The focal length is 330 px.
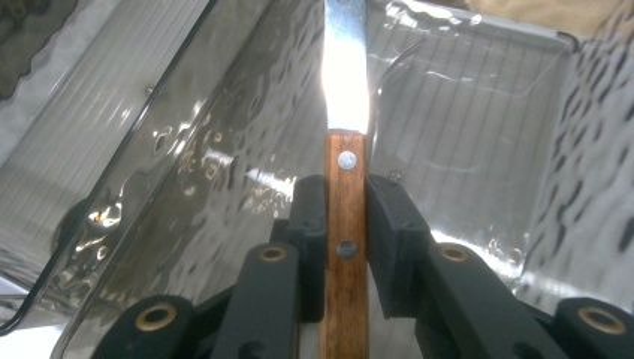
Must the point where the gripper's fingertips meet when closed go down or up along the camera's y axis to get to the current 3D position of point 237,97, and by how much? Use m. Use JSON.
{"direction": "up", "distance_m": 0.046}

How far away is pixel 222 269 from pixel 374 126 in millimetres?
122

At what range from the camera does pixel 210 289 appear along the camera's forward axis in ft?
0.571

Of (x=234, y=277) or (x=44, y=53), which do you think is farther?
(x=44, y=53)

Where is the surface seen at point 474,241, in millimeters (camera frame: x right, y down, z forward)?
(84, 32, 171)

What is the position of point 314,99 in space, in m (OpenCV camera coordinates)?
(-0.001, -0.052, 0.210)

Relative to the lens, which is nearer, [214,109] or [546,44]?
[214,109]

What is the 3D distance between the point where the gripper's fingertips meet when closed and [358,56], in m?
0.048

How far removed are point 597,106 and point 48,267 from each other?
23.9 centimetres

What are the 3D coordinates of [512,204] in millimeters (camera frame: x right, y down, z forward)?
(106, 13, 175)

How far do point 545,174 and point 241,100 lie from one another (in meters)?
0.165

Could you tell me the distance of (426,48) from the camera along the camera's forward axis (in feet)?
0.707

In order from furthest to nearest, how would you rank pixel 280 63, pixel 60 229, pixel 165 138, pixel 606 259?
pixel 60 229, pixel 280 63, pixel 165 138, pixel 606 259

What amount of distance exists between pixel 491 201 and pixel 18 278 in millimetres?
278

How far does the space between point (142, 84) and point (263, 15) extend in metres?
0.130

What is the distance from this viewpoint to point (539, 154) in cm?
18.1

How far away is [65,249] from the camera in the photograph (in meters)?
0.116

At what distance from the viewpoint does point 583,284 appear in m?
0.115

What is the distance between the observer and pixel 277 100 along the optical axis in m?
0.183

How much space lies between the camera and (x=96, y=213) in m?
0.123

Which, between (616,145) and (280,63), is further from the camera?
(280,63)

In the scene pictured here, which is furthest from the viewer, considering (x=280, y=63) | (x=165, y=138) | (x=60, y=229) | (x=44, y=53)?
(x=44, y=53)

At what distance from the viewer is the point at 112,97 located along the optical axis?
0.752 feet

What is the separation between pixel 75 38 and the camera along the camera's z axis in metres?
0.251

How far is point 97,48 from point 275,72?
16.9 cm

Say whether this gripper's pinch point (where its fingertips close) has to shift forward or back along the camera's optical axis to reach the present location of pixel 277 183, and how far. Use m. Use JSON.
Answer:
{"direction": "forward", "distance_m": 0.080}

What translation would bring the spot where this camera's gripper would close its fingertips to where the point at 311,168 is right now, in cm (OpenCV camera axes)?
(-1.1, -1.6, 8.2)
